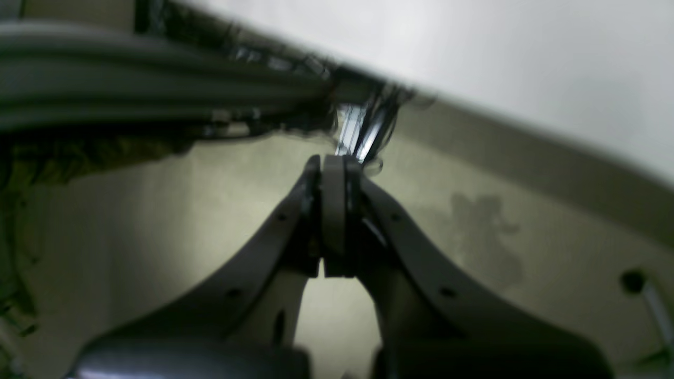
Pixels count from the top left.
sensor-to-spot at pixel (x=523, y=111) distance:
184 mm
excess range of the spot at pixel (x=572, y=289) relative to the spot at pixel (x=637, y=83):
705 mm
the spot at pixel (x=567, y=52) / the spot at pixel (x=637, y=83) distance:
42 mm
